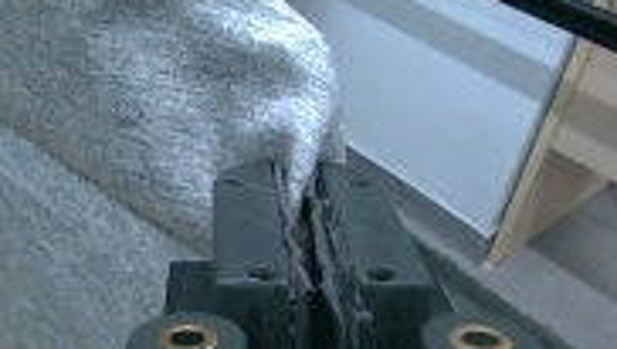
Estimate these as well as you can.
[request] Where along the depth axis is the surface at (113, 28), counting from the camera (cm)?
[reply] 12.8 centimetres
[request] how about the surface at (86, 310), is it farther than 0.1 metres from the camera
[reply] Yes
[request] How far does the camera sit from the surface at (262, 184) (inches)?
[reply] 4.1 inches
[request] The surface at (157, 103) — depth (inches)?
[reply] 4.9 inches
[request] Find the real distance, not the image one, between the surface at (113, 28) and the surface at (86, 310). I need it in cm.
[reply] 5.8 centimetres
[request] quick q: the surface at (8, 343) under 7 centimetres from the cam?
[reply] No
